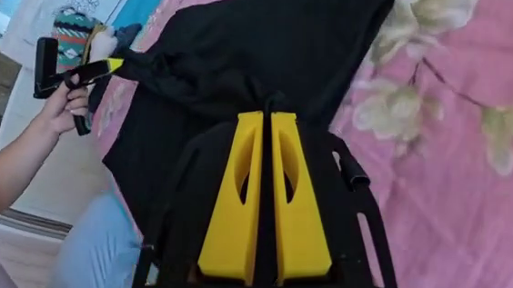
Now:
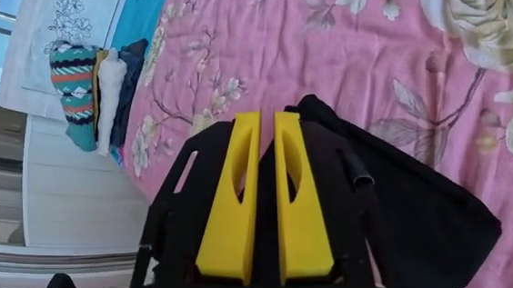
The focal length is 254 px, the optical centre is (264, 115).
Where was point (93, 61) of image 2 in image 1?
[90, 30]
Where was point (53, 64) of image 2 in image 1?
[56, 23]
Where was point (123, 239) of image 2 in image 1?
[73, 210]
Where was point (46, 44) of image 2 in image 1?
[56, 8]
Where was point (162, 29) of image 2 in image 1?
[154, 18]
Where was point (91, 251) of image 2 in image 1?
[43, 212]
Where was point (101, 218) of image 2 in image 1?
[61, 183]
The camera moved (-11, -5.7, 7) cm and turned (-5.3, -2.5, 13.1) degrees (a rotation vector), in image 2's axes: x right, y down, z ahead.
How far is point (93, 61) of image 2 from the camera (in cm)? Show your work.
In image 1: (90, 30)
Lens distortion: too large to triangulate
Estimated depth ≈ 71.2 cm
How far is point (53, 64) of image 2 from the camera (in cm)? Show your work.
In image 1: (56, 23)
Lens distortion: too large to triangulate
Estimated depth ≈ 64.1 cm
